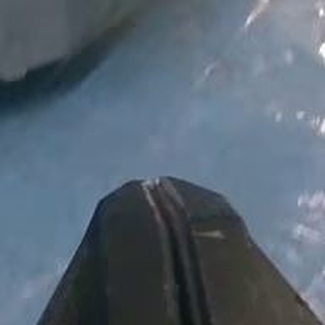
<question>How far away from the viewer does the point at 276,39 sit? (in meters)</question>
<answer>0.192 m</answer>
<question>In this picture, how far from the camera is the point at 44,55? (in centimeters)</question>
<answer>13.8 cm</answer>
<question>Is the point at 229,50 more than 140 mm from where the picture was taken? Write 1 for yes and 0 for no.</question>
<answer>1</answer>
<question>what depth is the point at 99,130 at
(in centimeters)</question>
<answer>15.3 cm</answer>
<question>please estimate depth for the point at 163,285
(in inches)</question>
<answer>2.7 in</answer>
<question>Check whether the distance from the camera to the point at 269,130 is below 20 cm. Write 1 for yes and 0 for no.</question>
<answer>1</answer>
